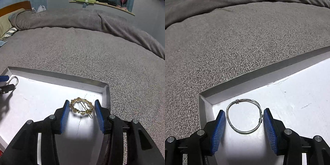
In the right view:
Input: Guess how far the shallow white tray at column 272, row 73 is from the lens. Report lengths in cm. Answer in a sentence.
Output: Seen from the camera, the shallow white tray at column 272, row 73 lies at a depth of 13.9 centimeters.
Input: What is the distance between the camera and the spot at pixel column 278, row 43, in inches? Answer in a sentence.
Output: The spot at pixel column 278, row 43 lies at roughly 8.1 inches from the camera.
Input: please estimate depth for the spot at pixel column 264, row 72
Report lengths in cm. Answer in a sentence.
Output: Measured from the camera, the spot at pixel column 264, row 72 is 13.2 centimeters away.
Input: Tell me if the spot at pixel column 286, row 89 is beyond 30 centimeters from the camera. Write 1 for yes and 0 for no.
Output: 0
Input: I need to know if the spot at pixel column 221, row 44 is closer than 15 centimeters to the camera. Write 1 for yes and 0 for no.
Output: 0
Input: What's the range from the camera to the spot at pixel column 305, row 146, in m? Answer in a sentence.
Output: Relative to the camera, the spot at pixel column 305, row 146 sits at a depth of 0.061 meters.
